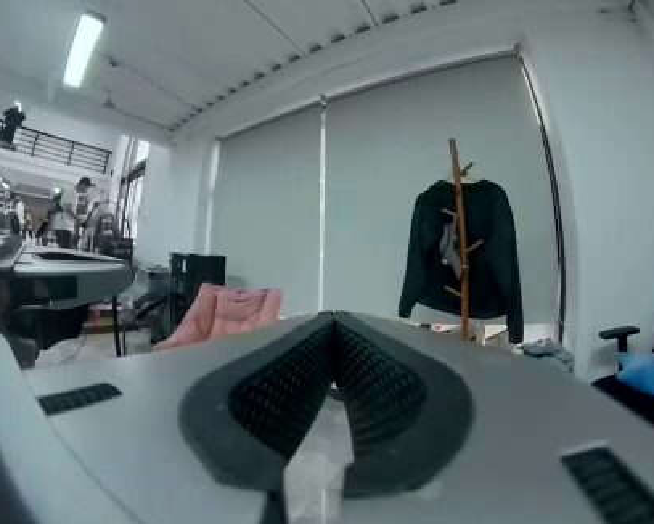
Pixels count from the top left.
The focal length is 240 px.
Q: Does the surface at <506, 8> or the surface at <212, 73> sit farther from the camera?
A: the surface at <212, 73>
B: the surface at <506, 8>
A: A
Q: Estimate how far from the lens the surface at <465, 291> is.
A: 0.4 meters
B: 1.1 meters
C: 0.6 meters
D: 0.2 meters
A: B
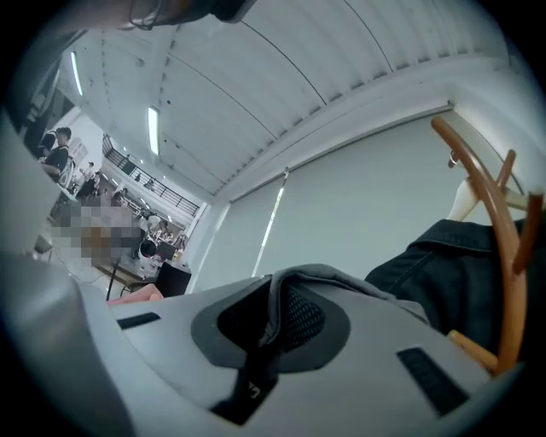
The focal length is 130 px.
Q: Does the surface at <296, 157> or the surface at <228, 190> sit farther from the camera?
A: the surface at <228, 190>
B: the surface at <296, 157>
A: A
Q: Estimate how far from the lens the surface at <275, 235> is.
A: 1.6 meters
B: 1.1 meters
C: 2.2 meters
A: B
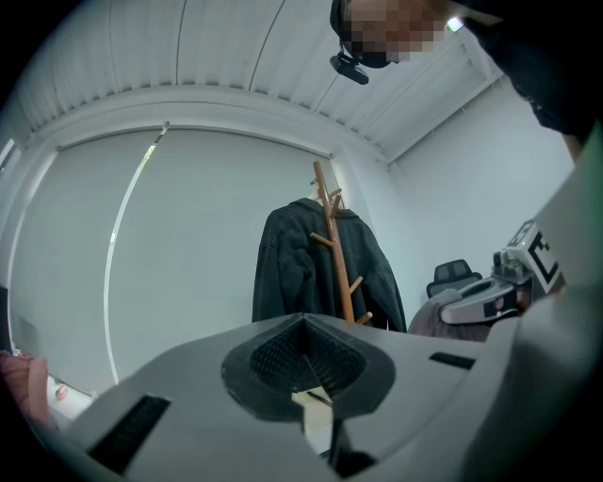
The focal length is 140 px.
Q: Does the surface at <269, 123> or the surface at <341, 309> sit farther from the camera?
A: the surface at <341, 309>
B: the surface at <269, 123>
A: B
Q: Estimate how far from the lens the surface at <323, 195> is.
A: 0.3 meters
B: 1.0 meters
C: 1.8 meters
D: 0.6 meters
A: D
